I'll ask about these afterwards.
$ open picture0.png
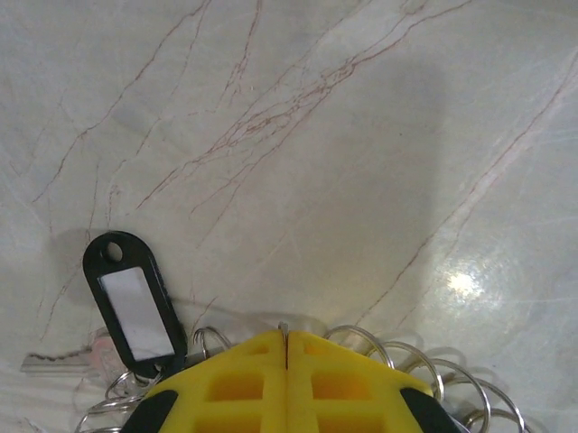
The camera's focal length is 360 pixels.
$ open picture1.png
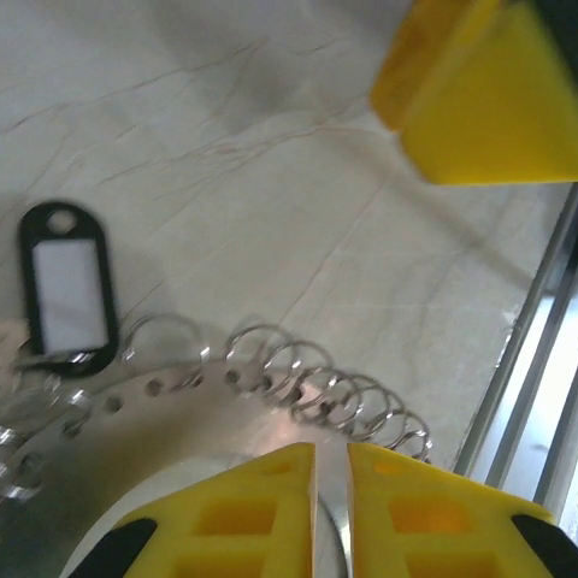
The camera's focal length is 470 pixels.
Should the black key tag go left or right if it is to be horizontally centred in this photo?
Right

